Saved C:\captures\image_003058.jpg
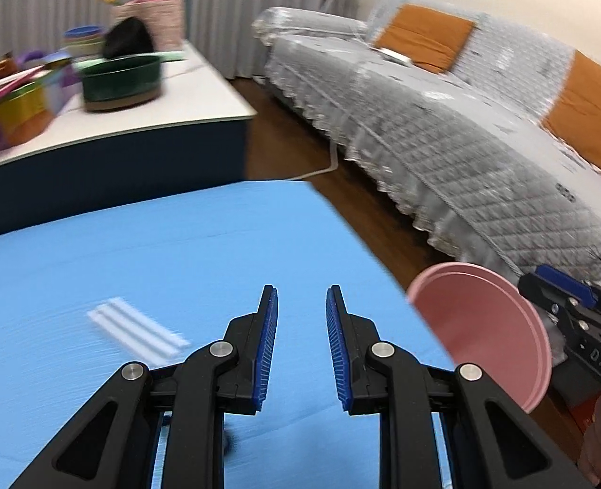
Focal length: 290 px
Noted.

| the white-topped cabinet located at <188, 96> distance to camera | 37.2 centimetres |
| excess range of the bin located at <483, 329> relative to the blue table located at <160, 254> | 12.6 centimetres |
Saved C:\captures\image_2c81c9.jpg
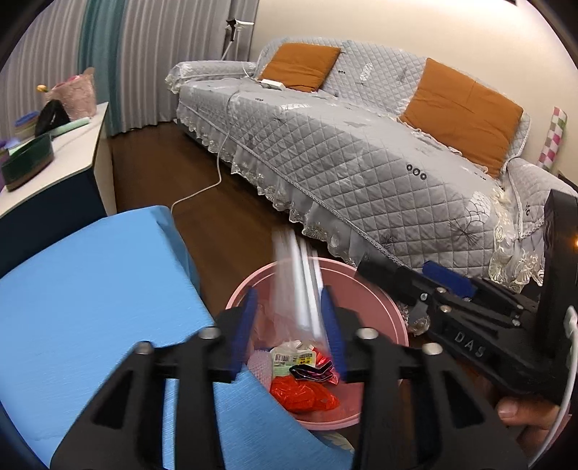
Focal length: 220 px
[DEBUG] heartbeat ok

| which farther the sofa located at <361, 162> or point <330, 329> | the sofa located at <361, 162> |
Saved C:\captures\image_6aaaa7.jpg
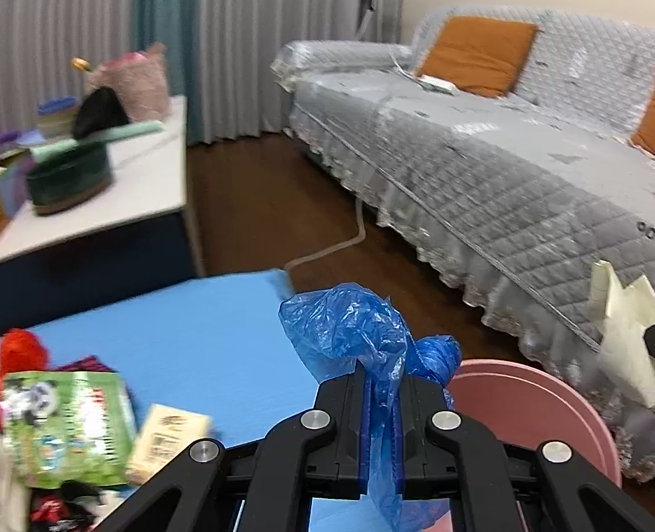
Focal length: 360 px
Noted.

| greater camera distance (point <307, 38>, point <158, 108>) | point <307, 38> |
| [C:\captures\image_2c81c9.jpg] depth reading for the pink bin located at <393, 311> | 29.0 centimetres |
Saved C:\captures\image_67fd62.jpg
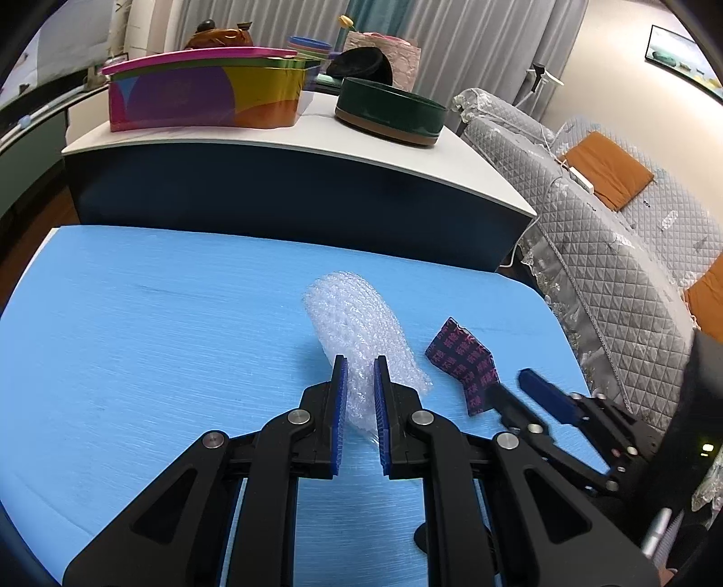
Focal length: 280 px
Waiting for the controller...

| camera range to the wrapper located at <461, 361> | 20.4 centimetres |
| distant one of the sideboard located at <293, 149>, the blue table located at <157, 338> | the sideboard |
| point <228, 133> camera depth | 20.3 centimetres |
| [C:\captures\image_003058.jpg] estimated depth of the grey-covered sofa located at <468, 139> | 57.4 centimetres |
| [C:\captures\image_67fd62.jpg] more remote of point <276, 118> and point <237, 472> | point <276, 118> |
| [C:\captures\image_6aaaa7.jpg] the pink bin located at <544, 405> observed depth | 31.9 centimetres |
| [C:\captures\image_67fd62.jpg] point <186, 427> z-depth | 13.7 centimetres |
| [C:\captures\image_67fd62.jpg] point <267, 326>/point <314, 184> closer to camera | point <267, 326> |
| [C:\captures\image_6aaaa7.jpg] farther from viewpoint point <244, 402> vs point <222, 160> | point <222, 160> |
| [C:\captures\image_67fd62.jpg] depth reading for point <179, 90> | 16.9 centimetres |
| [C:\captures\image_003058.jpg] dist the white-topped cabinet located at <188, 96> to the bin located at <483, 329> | 60.0 centimetres |
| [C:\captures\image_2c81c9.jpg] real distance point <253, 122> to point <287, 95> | 26.0 centimetres |
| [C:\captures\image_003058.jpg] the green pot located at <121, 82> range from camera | 29.2 centimetres |
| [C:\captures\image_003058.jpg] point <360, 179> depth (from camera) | 107.3 centimetres |
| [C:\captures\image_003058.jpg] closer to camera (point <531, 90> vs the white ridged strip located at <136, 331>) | the white ridged strip located at <136, 331> |
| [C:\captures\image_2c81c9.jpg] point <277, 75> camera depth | 114.9 centimetres |
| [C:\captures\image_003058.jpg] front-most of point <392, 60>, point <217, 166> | point <217, 166> |
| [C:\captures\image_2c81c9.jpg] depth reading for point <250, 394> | 16.0 centimetres |
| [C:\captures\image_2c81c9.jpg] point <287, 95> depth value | 82.6 centimetres |
